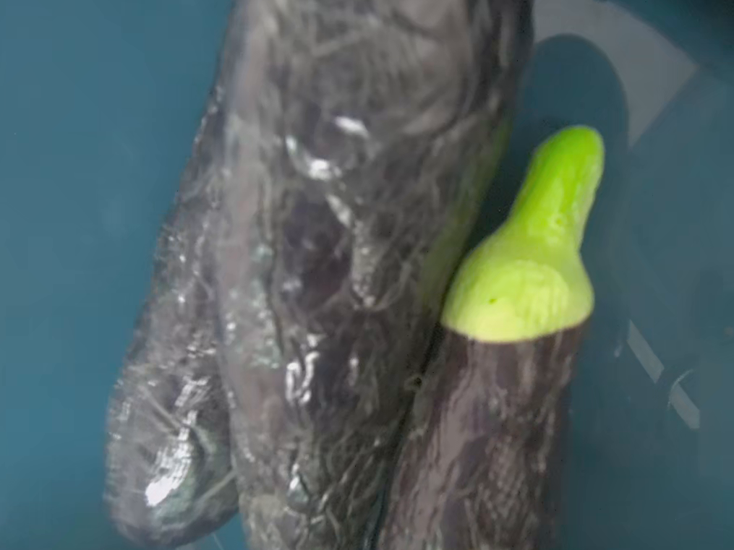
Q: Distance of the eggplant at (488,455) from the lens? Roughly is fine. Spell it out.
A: six centimetres
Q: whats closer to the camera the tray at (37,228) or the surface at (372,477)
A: the surface at (372,477)
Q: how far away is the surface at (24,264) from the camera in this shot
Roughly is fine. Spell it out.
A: eleven centimetres
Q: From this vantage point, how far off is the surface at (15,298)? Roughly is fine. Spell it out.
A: twelve centimetres
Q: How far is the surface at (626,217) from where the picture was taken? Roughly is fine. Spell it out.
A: eight centimetres
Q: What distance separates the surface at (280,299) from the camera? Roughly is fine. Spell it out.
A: six centimetres
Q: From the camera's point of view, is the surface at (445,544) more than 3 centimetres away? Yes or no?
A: yes
